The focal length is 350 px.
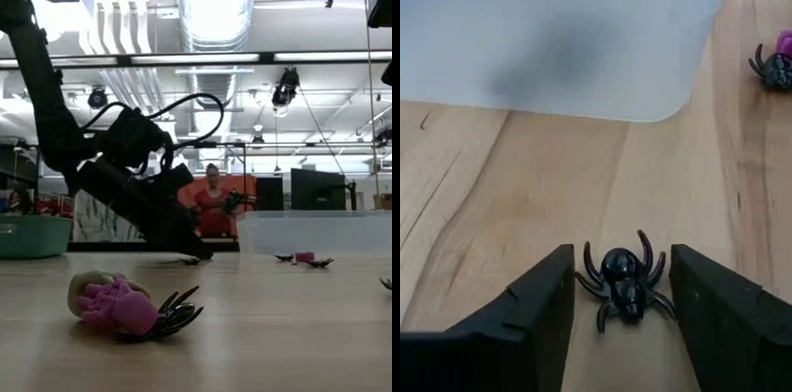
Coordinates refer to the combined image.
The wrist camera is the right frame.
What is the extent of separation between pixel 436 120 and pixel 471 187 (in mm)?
47

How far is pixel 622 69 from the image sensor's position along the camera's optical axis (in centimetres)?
12.8

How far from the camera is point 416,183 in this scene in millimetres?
140

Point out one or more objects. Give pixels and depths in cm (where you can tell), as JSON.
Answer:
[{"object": "clear tray", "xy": [501, 55]}, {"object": "black spider", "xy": [623, 285], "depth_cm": 10.4}, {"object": "tabletop", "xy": [436, 218], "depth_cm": 12.9}]

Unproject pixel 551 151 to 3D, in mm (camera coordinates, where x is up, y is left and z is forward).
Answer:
(18, 18, 143)

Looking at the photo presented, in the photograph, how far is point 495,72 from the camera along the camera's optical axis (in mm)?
142

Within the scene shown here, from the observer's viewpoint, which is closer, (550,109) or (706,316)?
(706,316)

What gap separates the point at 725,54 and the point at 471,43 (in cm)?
11.5

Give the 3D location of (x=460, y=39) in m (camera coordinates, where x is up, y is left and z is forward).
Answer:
(0.058, 0.051, 0.131)

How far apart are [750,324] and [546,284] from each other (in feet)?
0.135

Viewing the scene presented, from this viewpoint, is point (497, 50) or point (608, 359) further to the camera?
point (497, 50)

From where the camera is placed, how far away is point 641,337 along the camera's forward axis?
0.326ft

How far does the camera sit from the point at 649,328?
0.101 meters

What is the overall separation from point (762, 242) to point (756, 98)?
0.069 m

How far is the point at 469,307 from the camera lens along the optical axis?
0.109m

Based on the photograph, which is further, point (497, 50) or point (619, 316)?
point (497, 50)

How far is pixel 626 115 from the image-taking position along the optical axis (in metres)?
0.147

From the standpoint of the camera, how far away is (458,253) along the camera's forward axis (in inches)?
4.74
